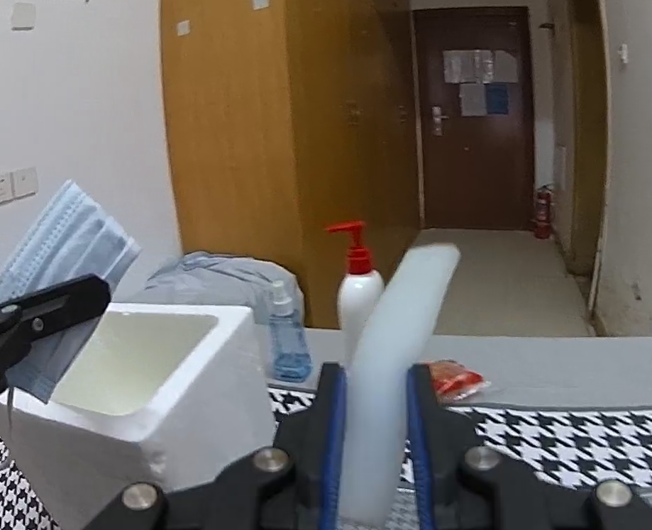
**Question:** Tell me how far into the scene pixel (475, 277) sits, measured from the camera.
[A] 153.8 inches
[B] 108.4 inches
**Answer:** [B]

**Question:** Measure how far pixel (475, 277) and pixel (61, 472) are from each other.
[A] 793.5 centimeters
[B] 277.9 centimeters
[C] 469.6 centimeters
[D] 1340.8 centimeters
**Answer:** [B]

